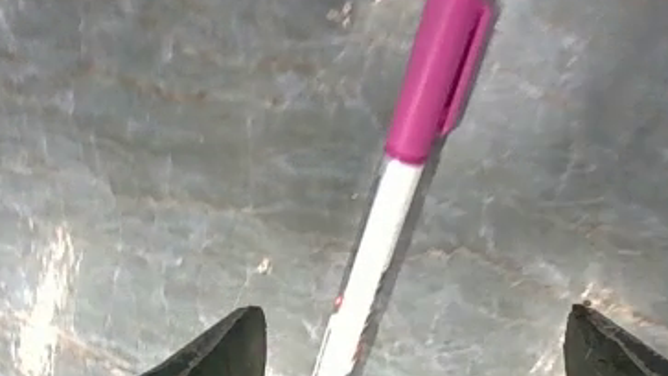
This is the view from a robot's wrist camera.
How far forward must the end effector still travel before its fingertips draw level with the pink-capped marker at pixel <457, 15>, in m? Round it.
approximately 0.06 m
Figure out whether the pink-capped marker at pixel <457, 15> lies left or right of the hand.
right
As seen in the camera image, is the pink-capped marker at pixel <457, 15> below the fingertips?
no
